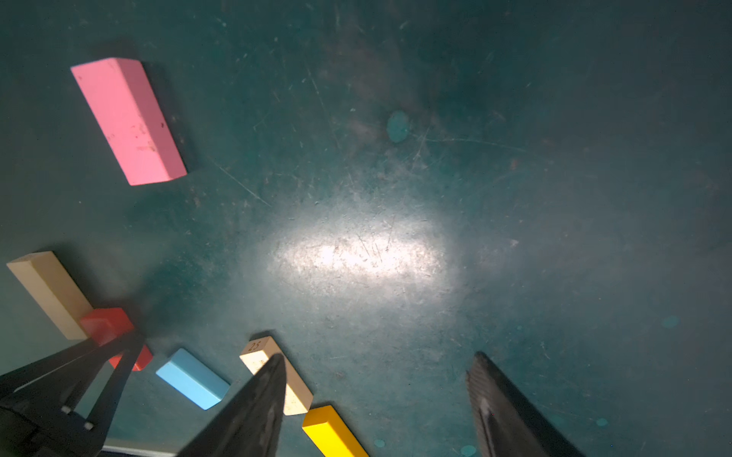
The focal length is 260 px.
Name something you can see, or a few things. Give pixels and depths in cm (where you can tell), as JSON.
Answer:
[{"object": "pink block", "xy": [128, 118], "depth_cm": 14.0}, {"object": "plain tan block", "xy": [49, 294]}]

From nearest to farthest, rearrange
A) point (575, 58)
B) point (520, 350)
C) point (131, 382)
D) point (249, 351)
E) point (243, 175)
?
point (575, 58) < point (243, 175) < point (520, 350) < point (249, 351) < point (131, 382)

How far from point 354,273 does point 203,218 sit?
4.41 inches

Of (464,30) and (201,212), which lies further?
(201,212)

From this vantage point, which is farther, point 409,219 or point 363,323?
point 363,323

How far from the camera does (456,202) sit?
0.15m

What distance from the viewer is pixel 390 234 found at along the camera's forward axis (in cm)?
16.8

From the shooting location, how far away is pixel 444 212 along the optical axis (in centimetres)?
15.7

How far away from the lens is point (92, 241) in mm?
202

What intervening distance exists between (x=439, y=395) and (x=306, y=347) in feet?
0.40

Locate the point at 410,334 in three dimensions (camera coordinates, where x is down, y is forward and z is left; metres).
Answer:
(0.079, 0.199, -0.032)

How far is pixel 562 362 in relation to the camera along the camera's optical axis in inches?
7.56

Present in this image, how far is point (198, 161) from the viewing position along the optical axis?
0.16 m

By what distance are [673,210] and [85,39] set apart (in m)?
0.34

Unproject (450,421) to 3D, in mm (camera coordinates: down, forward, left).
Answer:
(167, 234, -74)

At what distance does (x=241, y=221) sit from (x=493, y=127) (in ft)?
0.54

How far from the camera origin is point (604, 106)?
4.97 inches

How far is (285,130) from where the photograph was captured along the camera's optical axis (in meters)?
0.15
